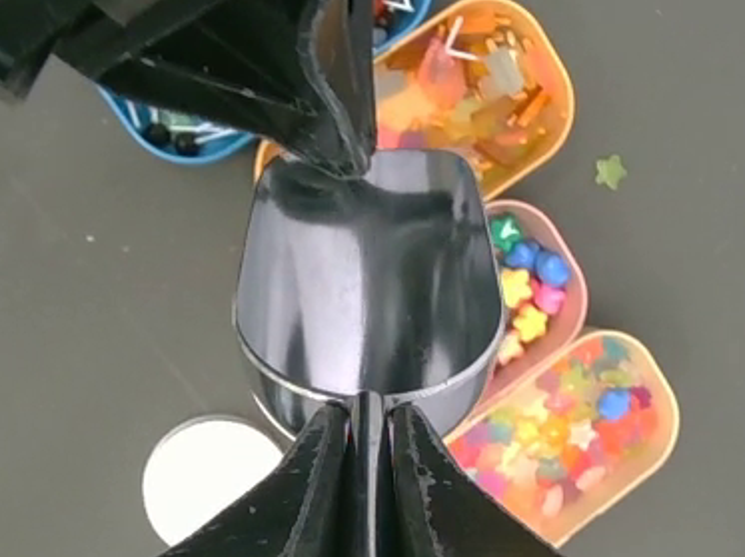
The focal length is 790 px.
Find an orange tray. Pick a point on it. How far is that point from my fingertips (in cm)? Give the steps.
Where the fingertips would meet: at (371, 420), depth ≈ 14.9 cm
Orange tray: at (504, 118), depth ≈ 46.7 cm
Forward = object depth − fingertip depth = 46.7 − 14.9 = 31.8 cm
Right of the fingertips ≈ 7.1 cm
Down from the fingertips ≈ -13.7 cm
Distance = √(forward² + right² + down²) = √(31.8² + 7.1² + (-13.7)²) = 35.3 cm
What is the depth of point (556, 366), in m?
0.490
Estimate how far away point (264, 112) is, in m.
0.199
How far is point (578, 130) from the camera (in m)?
0.504
